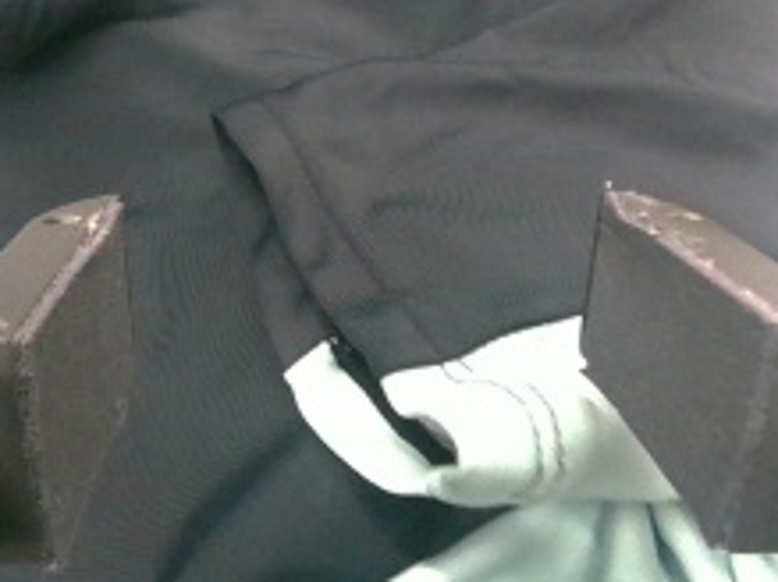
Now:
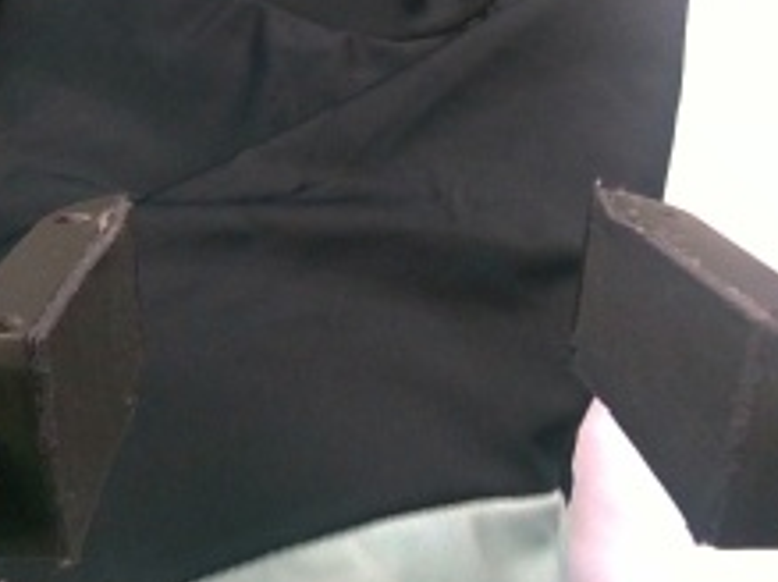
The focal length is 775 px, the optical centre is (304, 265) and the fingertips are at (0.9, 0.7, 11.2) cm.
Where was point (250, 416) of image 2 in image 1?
[524, 228]
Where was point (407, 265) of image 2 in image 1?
[654, 120]
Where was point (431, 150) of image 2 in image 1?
[660, 33]
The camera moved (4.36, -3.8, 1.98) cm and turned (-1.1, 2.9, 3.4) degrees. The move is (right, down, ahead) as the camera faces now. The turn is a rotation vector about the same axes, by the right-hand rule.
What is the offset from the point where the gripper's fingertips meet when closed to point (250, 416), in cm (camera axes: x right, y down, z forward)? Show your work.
Same point in image 1: (524, 228)
Lens distortion: small
Corrected for the turn = (524, 228) rotated by (1.1, -2.9, -3.4) degrees = (479, 202)
Shift in x = 479 − 250 = 229 px
Pixels from centre = 479 − 304 = 175 px
Depth = (focal length × move right − pixels from centre × move ahead) ÷ shift = (775 × 4.36 − 175 × 1.98) ÷ 229 = (3379 − 346.5) ÷ 229 = 3032.5 ÷ 229 = 13.2 cm
Right of the camera = (x − centre x) × depth ÷ focal length = (250 − 304) × 13.2 ÷ 775 = -0.9 cm
Down from the camera = (y − centre y) × depth ÷ focal length = (416 − 265) × 13.2 ÷ 775 = 2.6 cm
Offset = (right, down, depth) − fingertips = (-0.9, 2.6, 13.2) − (0.9, 0.7, 11.2) = (-1.8, 1.9, 2.0) cm
Between the fingers? no
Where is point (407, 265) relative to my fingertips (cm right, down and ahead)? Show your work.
Same point in image 1: (654, 120)
Lens distortion: small
Corrected for the turn = (654, 120) rotated by (1.1, -2.9, -3.4) degrees = (600, 89)
Shift in x = 600 − 407 = 193 px
Pixels from centre = 600 − 304 = 296 px
Depth = (focal length × move right − pixels from centre × move ahead) ÷ shift = (775 × 4.36 − 296 × 1.98) ÷ 193 = (3379 − 586.08) ÷ 193 = 2792.92 ÷ 193 = 14.5 cm
Right of the camera = (x − centre x) × depth ÷ focal length = (407 − 304) × 14.5 ÷ 775 = 1.9 cm
Down from the camera = (y − centre y) × depth ÷ focal length = (265 − 265) × 14.5 ÷ 775 = 0.0 cm
Offset = (right, down, depth) − fingertips = (1.9, 0.0, 14.5) − (0.9, 0.7, 11.2) = (1.0, -0.7, 3.3) cm
Between the fingers? no
